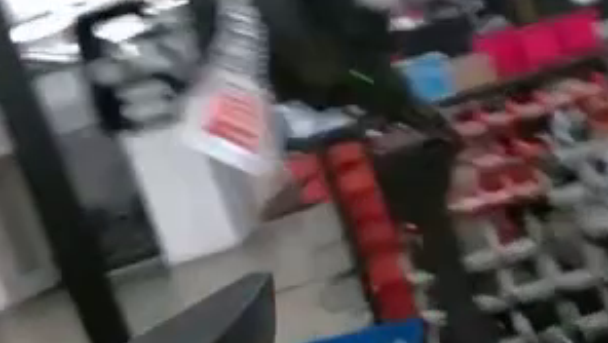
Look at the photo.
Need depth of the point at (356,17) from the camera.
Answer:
Maybe 0.29 meters.
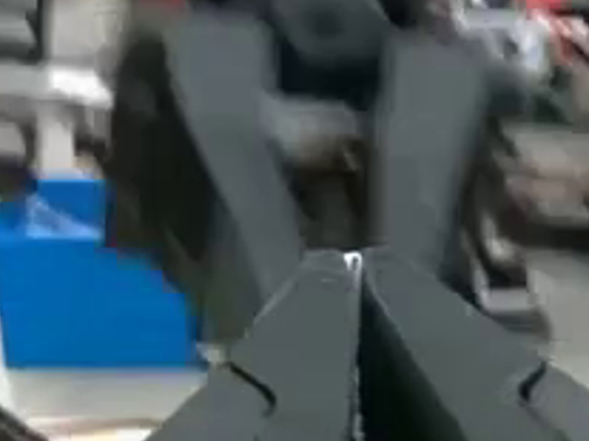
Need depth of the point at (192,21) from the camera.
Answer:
Maybe 0.20 meters.
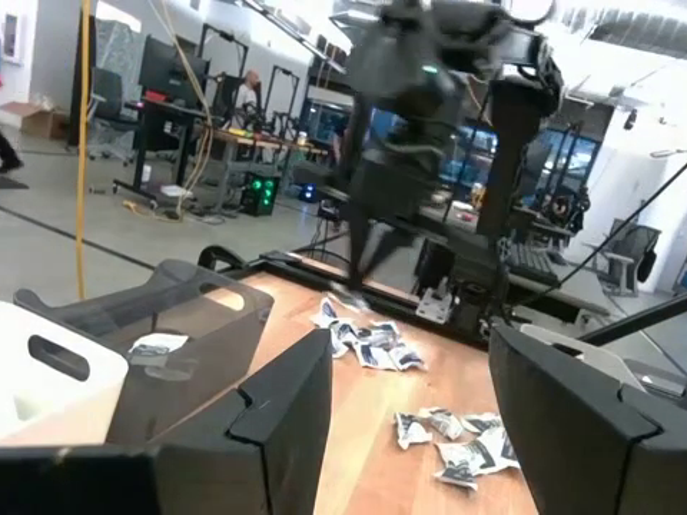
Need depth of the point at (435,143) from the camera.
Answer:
Maybe 0.37 meters.
